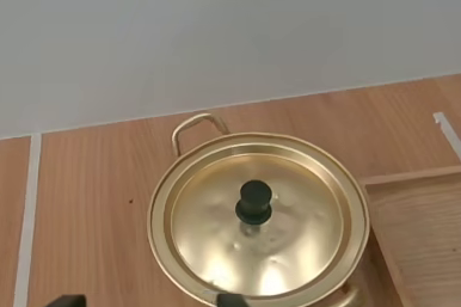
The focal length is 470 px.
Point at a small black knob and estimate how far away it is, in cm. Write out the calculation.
Position in the image: (253, 209)
Edges: (253, 180), (253, 223)
Size in the image = 223 − 180 = 43 px
Real size ≈ 3.2 cm
Depth = focal length × real size ÷ size in the image = 470 × 3.2 ÷ 43 = 35.0 cm
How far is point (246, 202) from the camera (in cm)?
33.6
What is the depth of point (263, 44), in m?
0.474
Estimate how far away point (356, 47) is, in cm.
49.1
